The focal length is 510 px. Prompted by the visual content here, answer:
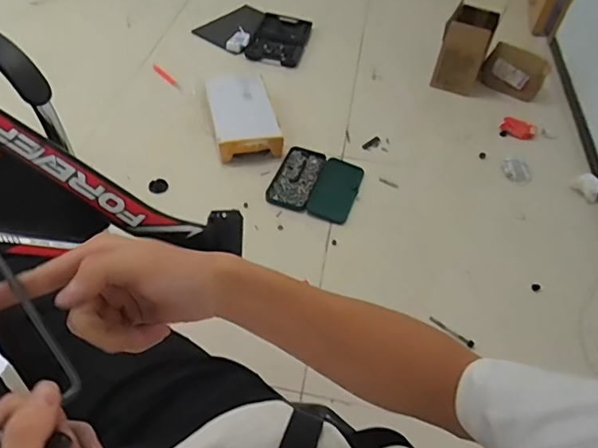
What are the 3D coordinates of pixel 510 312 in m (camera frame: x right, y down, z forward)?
(0.524, 0.220, 1.299)

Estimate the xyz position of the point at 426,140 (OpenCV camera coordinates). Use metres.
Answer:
(0.412, -0.269, 1.676)

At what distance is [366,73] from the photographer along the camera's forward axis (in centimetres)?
183.6

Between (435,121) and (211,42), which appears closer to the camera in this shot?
(435,121)

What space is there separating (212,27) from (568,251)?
1.488 m

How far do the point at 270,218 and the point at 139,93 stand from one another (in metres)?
0.735

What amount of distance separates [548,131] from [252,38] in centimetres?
110.4

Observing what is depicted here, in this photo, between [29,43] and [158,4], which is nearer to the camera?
[29,43]

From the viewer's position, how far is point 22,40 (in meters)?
1.964

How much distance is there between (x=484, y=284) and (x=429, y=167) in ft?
1.382

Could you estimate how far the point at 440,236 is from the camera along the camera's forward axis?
1.429 metres

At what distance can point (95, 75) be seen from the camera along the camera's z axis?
1.836 metres

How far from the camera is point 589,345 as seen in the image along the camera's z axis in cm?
123.1

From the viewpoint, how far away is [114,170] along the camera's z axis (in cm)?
149.8

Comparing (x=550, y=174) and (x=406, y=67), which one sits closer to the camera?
(x=550, y=174)

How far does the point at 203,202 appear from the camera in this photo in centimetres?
145.4

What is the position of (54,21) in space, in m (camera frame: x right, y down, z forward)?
(-0.986, -0.820, 2.021)

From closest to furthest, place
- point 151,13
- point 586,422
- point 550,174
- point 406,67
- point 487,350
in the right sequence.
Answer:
point 586,422 < point 487,350 < point 550,174 < point 406,67 < point 151,13

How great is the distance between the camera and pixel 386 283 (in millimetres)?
1351

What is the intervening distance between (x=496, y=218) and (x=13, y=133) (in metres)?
1.270

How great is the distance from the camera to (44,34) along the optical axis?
1967mm

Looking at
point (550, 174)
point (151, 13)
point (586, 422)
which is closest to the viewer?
point (586, 422)

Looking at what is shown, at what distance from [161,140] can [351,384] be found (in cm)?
132.7
